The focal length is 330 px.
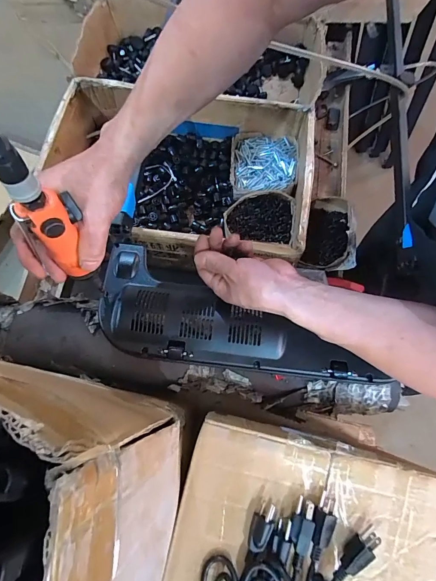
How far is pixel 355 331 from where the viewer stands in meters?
0.367

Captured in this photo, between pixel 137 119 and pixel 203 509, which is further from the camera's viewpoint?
pixel 203 509

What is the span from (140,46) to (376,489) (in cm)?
113.3

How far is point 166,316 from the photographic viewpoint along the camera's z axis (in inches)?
18.84

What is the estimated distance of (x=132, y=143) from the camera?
0.336 metres

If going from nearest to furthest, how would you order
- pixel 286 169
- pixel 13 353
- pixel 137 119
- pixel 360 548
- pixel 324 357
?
1. pixel 137 119
2. pixel 360 548
3. pixel 324 357
4. pixel 13 353
5. pixel 286 169

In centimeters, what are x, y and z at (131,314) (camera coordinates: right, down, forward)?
(-12.9, 3.5, 49.2)

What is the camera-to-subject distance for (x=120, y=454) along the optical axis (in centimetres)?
22.7

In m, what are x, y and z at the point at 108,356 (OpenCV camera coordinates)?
(-0.171, 0.102, 0.520)

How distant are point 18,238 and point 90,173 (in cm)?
9.6

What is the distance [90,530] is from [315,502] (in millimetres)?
322

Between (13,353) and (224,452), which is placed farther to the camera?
(13,353)

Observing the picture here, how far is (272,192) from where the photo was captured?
0.711 meters

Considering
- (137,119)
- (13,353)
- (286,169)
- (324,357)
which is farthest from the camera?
(286,169)

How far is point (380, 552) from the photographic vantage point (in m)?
0.391

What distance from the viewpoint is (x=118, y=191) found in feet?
1.110

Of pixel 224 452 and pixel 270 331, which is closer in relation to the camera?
pixel 224 452

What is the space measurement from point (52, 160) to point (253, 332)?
54.3 centimetres

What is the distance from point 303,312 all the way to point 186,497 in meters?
0.267

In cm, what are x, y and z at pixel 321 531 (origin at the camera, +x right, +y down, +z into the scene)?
(12.0, 27.9, 38.0)

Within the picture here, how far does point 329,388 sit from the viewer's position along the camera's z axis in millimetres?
500

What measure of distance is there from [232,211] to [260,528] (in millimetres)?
559

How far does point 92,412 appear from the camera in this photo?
9.72 inches
